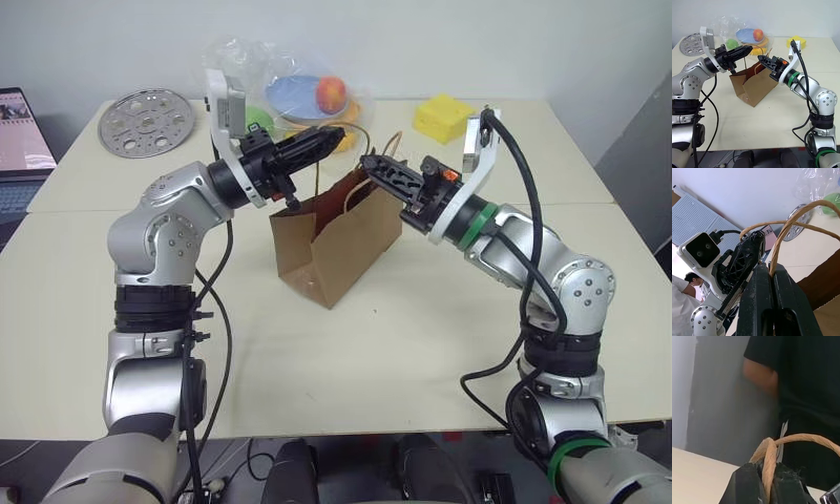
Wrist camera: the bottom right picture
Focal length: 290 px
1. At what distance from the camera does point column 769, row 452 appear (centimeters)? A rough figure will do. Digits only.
9
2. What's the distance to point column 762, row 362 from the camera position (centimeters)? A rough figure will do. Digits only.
90
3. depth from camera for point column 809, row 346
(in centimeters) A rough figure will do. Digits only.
89
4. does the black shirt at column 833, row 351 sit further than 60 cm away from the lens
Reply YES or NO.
YES
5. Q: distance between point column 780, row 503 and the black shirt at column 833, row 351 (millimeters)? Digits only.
880
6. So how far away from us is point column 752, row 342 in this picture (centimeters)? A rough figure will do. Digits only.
90
